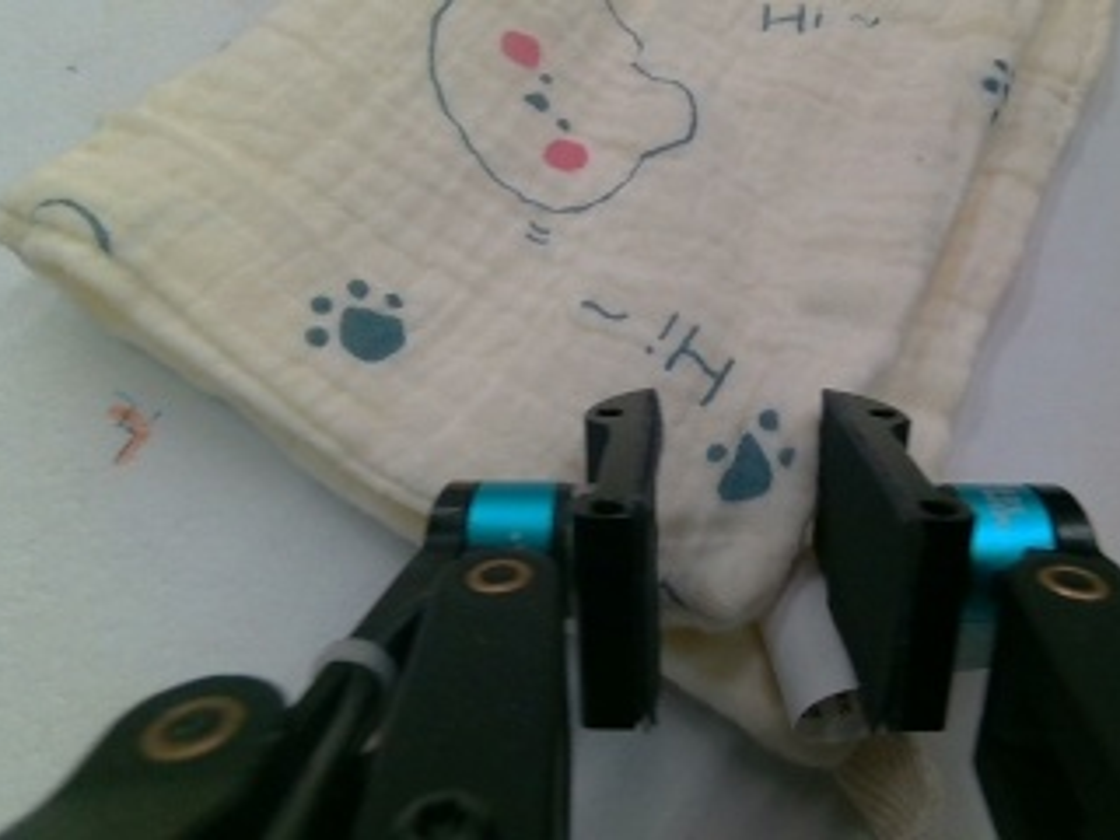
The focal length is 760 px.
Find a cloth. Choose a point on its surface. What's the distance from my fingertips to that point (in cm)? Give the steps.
Where the fingertips would meet: pixel (730, 470), depth ≈ 11.4 cm
Cloth: pixel (467, 215), depth ≈ 11.8 cm
Forward = object depth - fingertip depth = 11.8 - 11.4 = 0.4 cm
Right of the fingertips ≈ -4.1 cm
Down from the fingertips ≈ -3.9 cm
Straight-line distance = √(forward² + right² + down²) = √(0.4² + (-4.1)² + (-3.9)²) = 5.7 cm
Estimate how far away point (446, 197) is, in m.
0.12
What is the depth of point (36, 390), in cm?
12.4
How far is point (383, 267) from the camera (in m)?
0.11
